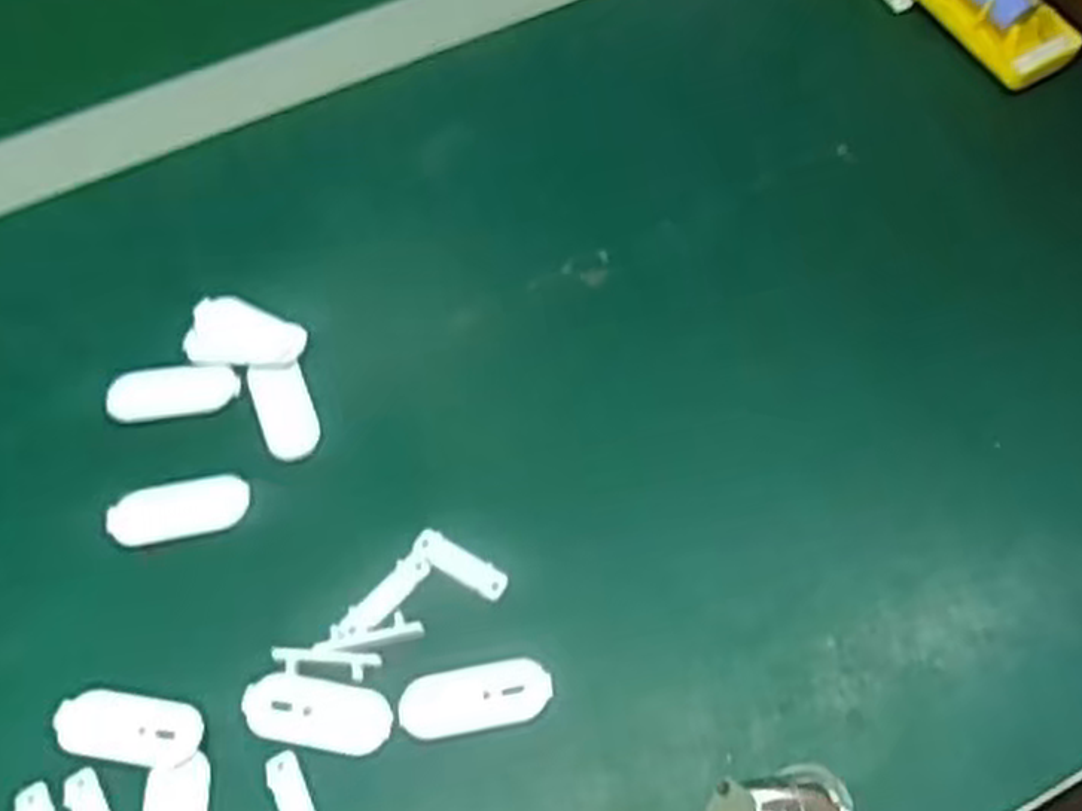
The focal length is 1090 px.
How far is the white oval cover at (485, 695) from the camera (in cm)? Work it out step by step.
Edges: (397, 714), (552, 684)
Physical span ≈ 5.3 cm
Span in the image = √((552 − 397)² + (714 − 684)²) = 158 px
Depth = focal length × physical span ÷ span in the image = 1090 × 5.3 ÷ 158 = 36.6 cm
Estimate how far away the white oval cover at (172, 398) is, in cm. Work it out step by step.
Edges: (104, 401), (241, 384)
Physical span ≈ 5.4 cm
Span in the image = √((241 − 104)² + (401 − 384)²) = 138 px
Depth = focal length × physical span ÷ span in the image = 1090 × 5.4 ÷ 138 = 42.7 cm
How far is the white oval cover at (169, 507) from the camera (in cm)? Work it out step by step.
Edges: (104, 525), (251, 498)
Physical span ≈ 5.5 cm
Span in the image = √((251 − 104)² + (525 − 498)²) = 149 px
Depth = focal length × physical span ÷ span in the image = 1090 × 5.5 ÷ 149 = 40.2 cm
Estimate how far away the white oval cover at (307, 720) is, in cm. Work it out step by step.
Edges: (240, 701), (392, 728)
Physical span ≈ 5.1 cm
Span in the image = √((392 − 240)² + (728 − 701)²) = 154 px
Depth = focal length × physical span ÷ span in the image = 1090 × 5.1 ÷ 154 = 36.1 cm
